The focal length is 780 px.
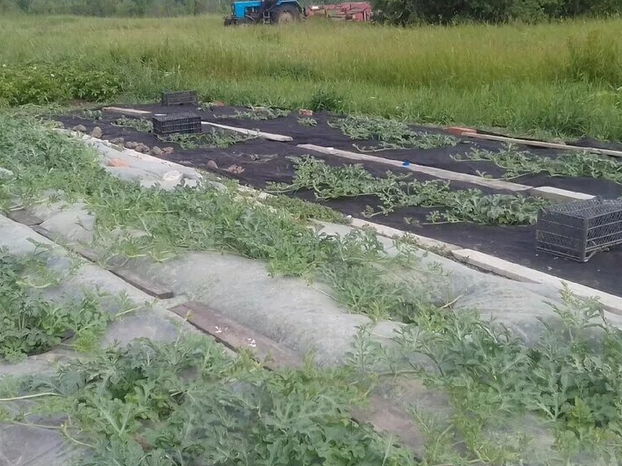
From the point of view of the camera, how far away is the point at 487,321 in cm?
324

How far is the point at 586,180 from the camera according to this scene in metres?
6.71

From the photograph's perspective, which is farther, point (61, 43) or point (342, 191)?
point (61, 43)

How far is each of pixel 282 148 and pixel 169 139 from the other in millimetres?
1514

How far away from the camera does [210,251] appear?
424cm

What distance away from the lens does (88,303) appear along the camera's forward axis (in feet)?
11.6

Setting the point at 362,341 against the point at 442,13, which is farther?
the point at 442,13

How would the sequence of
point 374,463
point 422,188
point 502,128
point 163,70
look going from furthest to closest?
point 163,70 → point 502,128 → point 422,188 → point 374,463

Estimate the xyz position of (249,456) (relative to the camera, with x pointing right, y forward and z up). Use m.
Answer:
(-0.18, 2.27, -0.66)

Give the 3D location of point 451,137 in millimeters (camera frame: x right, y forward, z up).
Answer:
(1507, 8499, 1022)

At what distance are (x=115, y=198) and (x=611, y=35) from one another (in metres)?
9.94

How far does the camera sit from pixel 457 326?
300 cm

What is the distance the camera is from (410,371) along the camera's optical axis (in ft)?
9.56

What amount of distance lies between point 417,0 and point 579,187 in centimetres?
2189

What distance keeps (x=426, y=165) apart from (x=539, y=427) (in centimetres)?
513

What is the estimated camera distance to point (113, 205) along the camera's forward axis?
15.8ft

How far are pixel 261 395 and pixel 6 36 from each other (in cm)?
2286

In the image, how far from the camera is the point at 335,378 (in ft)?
9.14

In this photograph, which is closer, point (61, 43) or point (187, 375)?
point (187, 375)

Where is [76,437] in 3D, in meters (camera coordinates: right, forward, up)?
(-0.80, 2.61, -0.70)

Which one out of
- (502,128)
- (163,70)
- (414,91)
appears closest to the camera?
(502,128)

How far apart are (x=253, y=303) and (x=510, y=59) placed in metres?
9.53

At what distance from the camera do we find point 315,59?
565 inches
